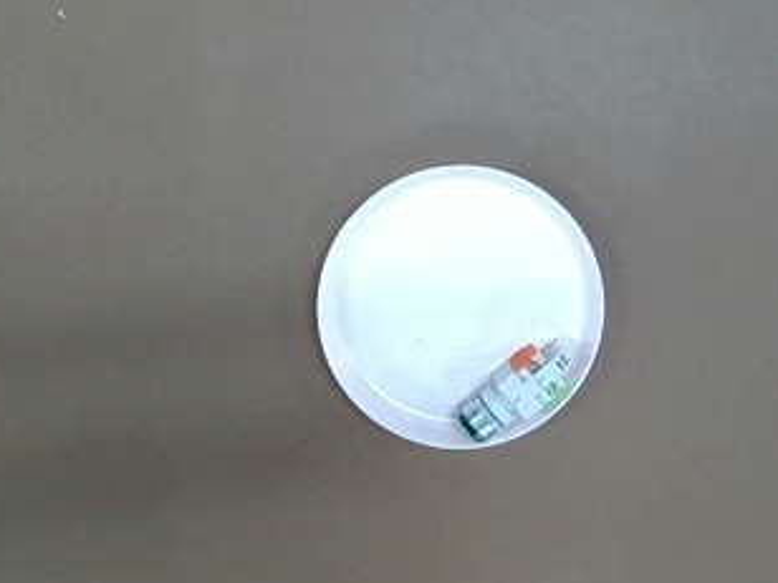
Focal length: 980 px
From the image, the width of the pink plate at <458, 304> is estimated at 19 cm.
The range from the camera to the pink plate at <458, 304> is 64 cm.
